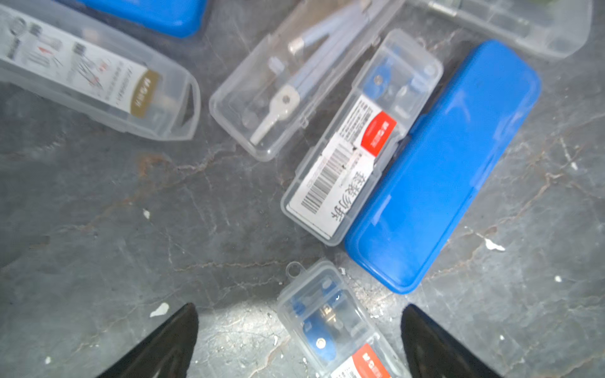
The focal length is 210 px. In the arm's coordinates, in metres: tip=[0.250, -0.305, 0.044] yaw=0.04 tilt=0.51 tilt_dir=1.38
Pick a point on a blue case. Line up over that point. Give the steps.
Blue case: pixel (414, 209)
Where the gripper would land: (294, 284)
Gap right in the image: about 0.071 m
Gap up in the image: about 0.041 m
Image right, in the arm's axes = (cos(yaw), sin(yaw)) = (cos(0.04), sin(0.04)) = (0.999, 0.040)
Image up, in the arm's axes = (-sin(yaw), cos(yaw)) = (-0.040, 0.999)
Move = gap right * image right + gap up * image up = 0.071 * (0.999, 0.040) + 0.041 * (-0.040, 0.999) = (0.069, 0.044) m
Goal = tip + move = (0.250, -0.305) + (0.069, 0.044) = (0.319, -0.261) m
Length of the move = sqrt(0.069^2 + 0.044^2) = 0.082 m
Lined up before the move (within 0.02 m)? 0.082 >= 0.02, so no
